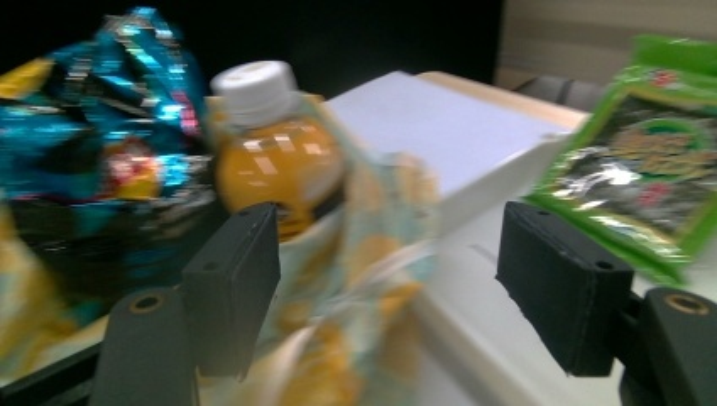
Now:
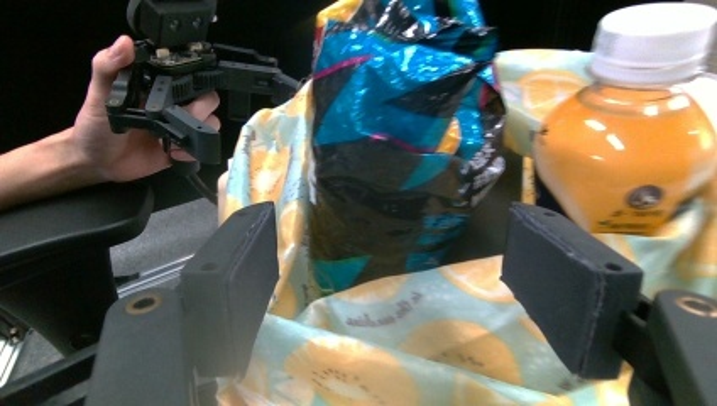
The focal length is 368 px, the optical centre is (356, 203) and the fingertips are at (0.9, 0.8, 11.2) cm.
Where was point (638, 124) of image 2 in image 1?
[270, 153]
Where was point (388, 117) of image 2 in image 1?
[36, 180]
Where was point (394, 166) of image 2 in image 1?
[61, 219]
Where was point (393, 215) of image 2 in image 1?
[98, 260]
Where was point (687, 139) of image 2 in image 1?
[303, 158]
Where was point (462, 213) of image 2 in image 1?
[170, 245]
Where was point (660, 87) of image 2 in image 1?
[276, 121]
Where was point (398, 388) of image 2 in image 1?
out of view
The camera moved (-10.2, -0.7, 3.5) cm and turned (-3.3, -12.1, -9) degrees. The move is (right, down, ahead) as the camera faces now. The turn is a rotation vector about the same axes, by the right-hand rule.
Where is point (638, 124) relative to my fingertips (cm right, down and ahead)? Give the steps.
In image 1: (270, 153)
Lens distortion: small
Without the rotation = (270, 153) rotated by (3.3, 12.1, 9) degrees = (359, 126)
Shift in x = 359 - 638 = -279 px
Pixels from centre = 359 - 356 = 3 px
Depth = (focal length * move right - pixels from centre * move ahead) / shift = (368 * (-10.2) - 3 * 3.5) / (-279) = (-3753.6 - 10.5) / (-279) = -3764.1 / (-279) = 13.5 cm
Right of the camera = (x - centre x) * depth / focal length = (638 - 356) * 13.5 / 368 = 10.3 cm
Down from the camera = (y - centre y) * depth / focal length = (124 - 203) * 13.5 / 368 = -2.9 cm
Offset = (right, down, depth) - fingertips = (10.3, -2.9, 13.5) - (0.9, 0.8, 11.2) = (9.4, -3.7, 2.3) cm
Between the fingers? no
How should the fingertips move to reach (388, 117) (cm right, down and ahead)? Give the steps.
In image 1: (36, 180)
Lens distortion: small
Without the rotation = (36, 180) rotated by (3.3, 12.1, 9) degrees = (158, 125)
Shift in x = 158 - 388 = -230 px
Pixels from centre = 158 - 356 = -198 px
Depth = (focal length * move right - pixels from centre * move ahead) / shift = (368 * (-10.2) - (-198) * 3.5) / (-230) = (-3753.6 - (-693)) / (-230) = -3060.6 / (-230) = 13.3 cm
Right of the camera = (x - centre x) * depth / focal length = (388 - 356) * 13.3 / 368 = 1.2 cm
Down from the camera = (y - centre y) * depth / focal length = (117 - 203) * 13.3 / 368 = -3.1 cm
Offset = (right, down, depth) - fingertips = (1.2, -3.1, 13.3) - (0.9, 0.8, 11.2) = (0.3, -3.9, 2.1) cm
Between the fingers? no
